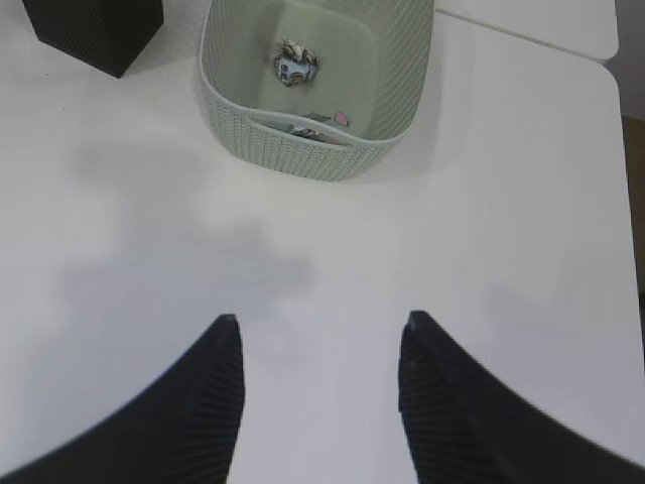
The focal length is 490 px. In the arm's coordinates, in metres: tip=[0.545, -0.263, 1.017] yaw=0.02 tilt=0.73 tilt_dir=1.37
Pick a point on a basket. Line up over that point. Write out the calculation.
Basket: pixel (370, 44)
Spot straight below the gripper: (246, 354)
Gap right in the picture ≈ 0.107 m
Gap up in the picture ≈ 0.278 m
Picture right, in the arm's axes = (cos(yaw), sin(yaw)) = (cos(0.02), sin(0.02)) = (1.000, 0.020)
Picture up, in the arm's axes = (-sin(yaw), cos(yaw)) = (-0.020, 1.000)
Move = gap right × picture right + gap up × picture up = 0.107 × (1.000, 0.020) + 0.278 × (-0.020, 1.000) = (0.101, 0.280) m
Goal = tip + move = (0.545, -0.263) + (0.101, 0.280) = (0.646, 0.017) m
Length of the move = √(0.101² + 0.280²) = 0.298 m
Already lined up (within 0.02 m)? 0.298 ≥ 0.02, so no
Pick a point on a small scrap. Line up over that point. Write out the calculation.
Small scrap: pixel (296, 63)
Spot straight below the gripper: (246, 354)
Gap right in the picture ≈ 0.035 m
Gap up in the picture ≈ 0.239 m
Picture right, in the arm's axes = (cos(yaw), sin(yaw)) = (cos(0.02), sin(0.02)) = (1.000, 0.020)
Picture up, in the arm's axes = (-sin(yaw), cos(yaw)) = (-0.020, 1.000)
Move = gap right × picture right + gap up × picture up = 0.035 × (1.000, 0.020) + 0.239 × (-0.020, 1.000) = (0.030, 0.240) m
Goal = tip + move = (0.545, -0.263) + (0.030, 0.240) = (0.575, -0.023) m
Length of the move = √(0.030² + 0.240²) = 0.242 m
Already lined up (within 0.02 m)? 0.242 ≥ 0.02, so no
